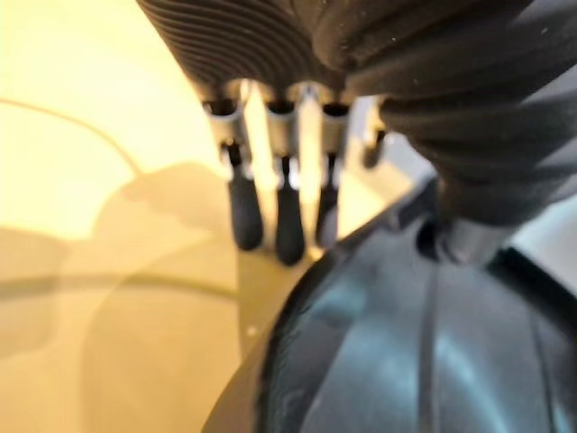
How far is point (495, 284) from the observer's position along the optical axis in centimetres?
17.9

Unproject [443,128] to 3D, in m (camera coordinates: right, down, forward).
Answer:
(0.030, -0.020, 0.056)

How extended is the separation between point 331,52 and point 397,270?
0.095m

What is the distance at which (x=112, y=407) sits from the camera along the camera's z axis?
0.091 meters

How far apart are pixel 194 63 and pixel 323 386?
0.095 m

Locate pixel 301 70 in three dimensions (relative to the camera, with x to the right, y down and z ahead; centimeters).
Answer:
(0.1, -4.4, 7.8)

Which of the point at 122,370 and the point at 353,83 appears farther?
the point at 122,370

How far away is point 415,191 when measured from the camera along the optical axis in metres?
0.138

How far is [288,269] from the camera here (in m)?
0.146

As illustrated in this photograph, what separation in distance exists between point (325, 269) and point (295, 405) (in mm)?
40

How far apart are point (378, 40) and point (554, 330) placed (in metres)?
0.196

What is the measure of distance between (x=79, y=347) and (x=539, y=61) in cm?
14.8

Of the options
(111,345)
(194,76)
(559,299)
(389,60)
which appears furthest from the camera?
(559,299)

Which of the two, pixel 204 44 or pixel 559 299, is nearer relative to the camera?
pixel 204 44

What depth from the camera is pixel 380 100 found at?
0.066 meters

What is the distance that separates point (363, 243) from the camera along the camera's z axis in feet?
0.372

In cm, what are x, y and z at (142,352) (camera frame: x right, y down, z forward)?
(-5.8, 4.8, 10.3)

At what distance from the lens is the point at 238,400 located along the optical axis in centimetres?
6.6

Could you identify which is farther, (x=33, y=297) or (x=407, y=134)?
(x=33, y=297)

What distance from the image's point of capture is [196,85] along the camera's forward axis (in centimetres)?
8.3

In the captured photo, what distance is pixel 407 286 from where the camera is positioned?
130 mm

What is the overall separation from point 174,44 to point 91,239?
0.086 meters

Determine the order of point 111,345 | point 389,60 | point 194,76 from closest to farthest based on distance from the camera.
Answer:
point 389,60
point 194,76
point 111,345
